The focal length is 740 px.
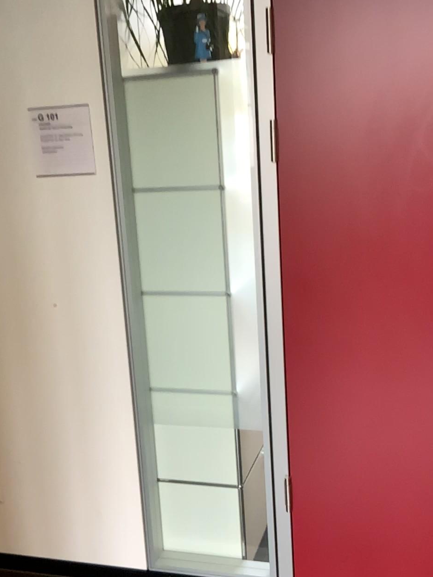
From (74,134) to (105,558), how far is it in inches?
59.6

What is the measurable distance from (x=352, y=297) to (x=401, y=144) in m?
0.46

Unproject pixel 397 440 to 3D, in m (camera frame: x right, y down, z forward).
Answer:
(0.55, 0.46, 2.28)

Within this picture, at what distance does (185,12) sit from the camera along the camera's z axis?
2466 millimetres

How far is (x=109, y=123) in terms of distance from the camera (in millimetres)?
2314

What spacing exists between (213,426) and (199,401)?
10cm

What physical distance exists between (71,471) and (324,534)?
911 millimetres

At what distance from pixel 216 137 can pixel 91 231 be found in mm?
499

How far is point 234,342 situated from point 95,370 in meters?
0.48

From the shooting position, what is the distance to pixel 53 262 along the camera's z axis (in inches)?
96.9

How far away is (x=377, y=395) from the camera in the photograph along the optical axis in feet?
7.44

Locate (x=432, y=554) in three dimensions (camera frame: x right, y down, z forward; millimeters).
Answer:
(677, 835, 2332)

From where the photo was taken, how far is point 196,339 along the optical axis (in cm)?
251

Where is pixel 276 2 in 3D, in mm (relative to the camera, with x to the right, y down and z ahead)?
(165, -795, 2077)

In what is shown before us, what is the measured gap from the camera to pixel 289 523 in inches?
95.8

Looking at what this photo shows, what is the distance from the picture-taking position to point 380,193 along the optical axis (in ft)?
6.96

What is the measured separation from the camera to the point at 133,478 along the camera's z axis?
2.60 meters

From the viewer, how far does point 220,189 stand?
2355 millimetres
